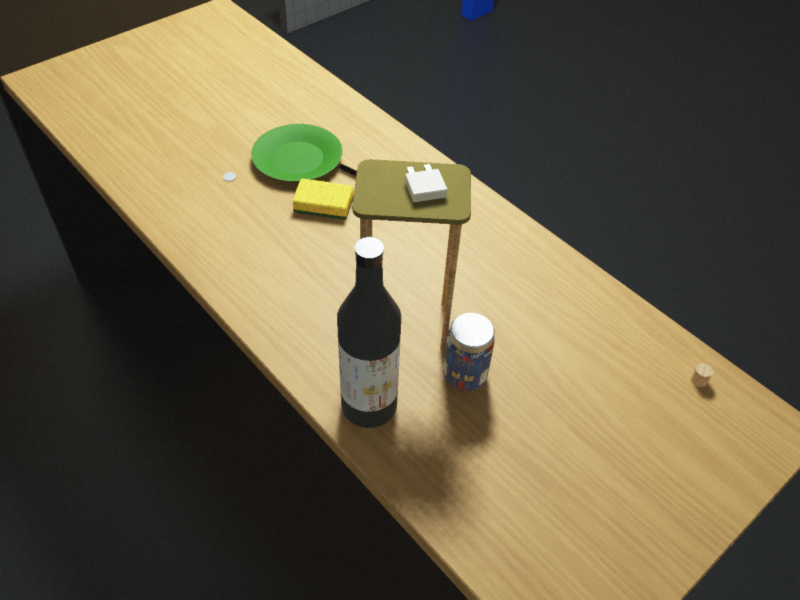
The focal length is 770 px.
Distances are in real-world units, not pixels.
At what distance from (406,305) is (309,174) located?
0.330 m

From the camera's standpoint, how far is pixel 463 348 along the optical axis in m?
0.995

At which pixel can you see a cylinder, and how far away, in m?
(701, 375), 1.064 m

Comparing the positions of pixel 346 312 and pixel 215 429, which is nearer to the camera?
pixel 346 312

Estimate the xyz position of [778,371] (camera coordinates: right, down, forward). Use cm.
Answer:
(91.8, 17.3, 187.2)

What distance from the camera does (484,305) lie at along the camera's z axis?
1168 millimetres

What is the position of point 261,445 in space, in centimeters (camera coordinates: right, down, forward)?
(-30.4, 32.0, 169.7)

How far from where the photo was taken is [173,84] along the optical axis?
151.7cm

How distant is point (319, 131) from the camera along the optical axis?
140.8 cm

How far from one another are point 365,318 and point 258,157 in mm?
597

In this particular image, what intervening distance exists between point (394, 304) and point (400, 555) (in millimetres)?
825

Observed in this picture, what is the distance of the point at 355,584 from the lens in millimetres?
1504

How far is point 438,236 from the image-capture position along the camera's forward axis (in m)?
1.262

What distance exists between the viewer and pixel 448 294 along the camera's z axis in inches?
40.00

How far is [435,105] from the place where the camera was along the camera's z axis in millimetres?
2540

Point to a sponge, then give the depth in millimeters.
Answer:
(323, 199), 1272 millimeters

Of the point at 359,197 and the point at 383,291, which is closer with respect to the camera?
the point at 383,291

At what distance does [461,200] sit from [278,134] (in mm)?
586

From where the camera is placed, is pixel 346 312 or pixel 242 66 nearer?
pixel 346 312
